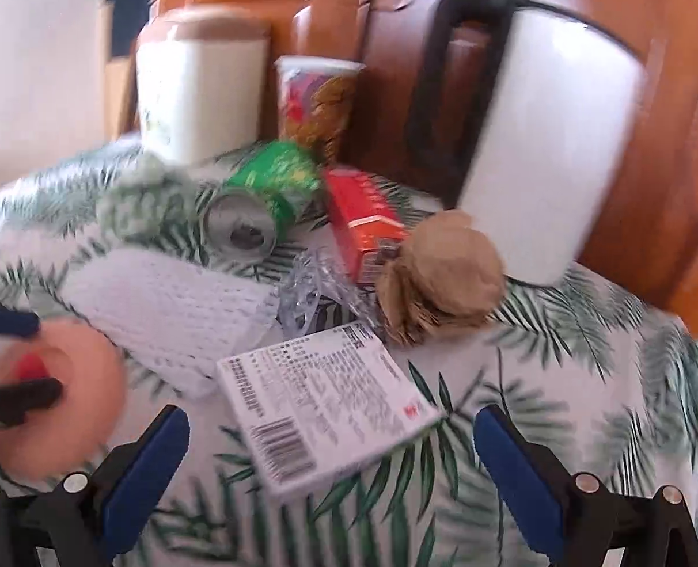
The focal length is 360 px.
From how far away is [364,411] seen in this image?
14.2cm

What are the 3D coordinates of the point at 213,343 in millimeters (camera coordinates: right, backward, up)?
(-66, -163, -29)

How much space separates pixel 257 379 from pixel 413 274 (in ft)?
0.295

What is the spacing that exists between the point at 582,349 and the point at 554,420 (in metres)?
0.086

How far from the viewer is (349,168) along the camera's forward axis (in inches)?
17.11

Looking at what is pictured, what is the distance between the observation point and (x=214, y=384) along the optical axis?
16.1cm

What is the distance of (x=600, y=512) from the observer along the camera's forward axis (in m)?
0.051

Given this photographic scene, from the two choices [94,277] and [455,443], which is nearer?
[455,443]

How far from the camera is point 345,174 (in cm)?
32.0

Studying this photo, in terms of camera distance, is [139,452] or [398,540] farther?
[398,540]

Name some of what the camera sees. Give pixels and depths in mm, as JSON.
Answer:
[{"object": "label card", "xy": [327, 406], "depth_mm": 141}]

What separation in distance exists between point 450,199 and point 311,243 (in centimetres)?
12.7

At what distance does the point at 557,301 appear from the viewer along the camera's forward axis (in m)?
0.271

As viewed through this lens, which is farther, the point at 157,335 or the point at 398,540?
the point at 157,335

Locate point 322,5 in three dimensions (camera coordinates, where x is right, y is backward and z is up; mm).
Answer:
(-26, -334, 340)

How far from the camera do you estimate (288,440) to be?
126mm

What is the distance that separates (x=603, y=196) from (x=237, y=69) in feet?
1.326

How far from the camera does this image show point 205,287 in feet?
0.620
